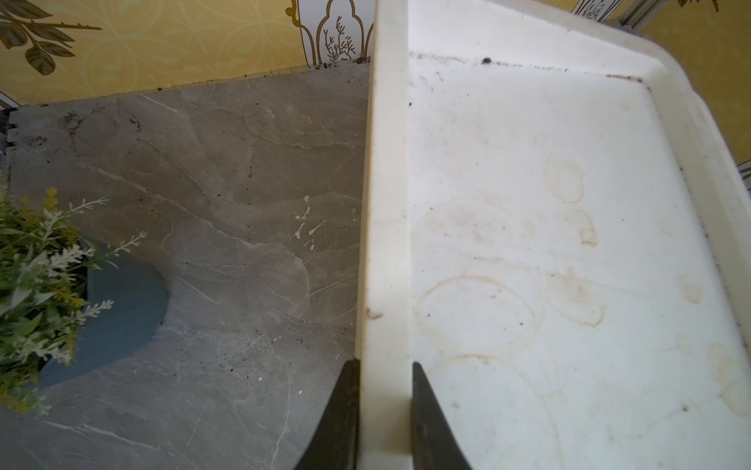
1. What's the sideways correction so the jaws line up with the small potted plant?
a) left by 218mm
b) right by 218mm
a
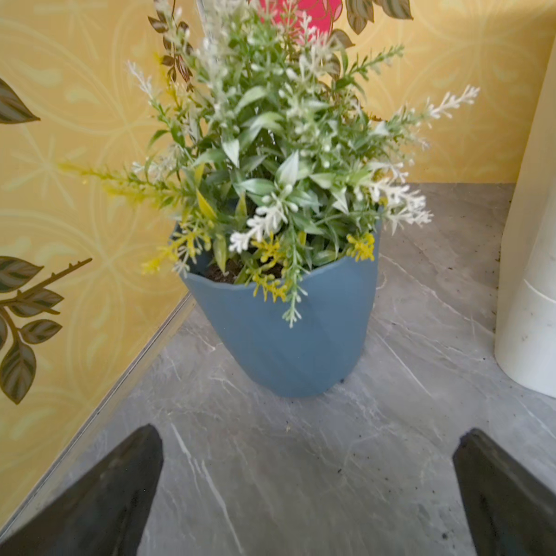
2. What's the sideways correction so the jaws line up with the small potted plant?
Left by 10mm.
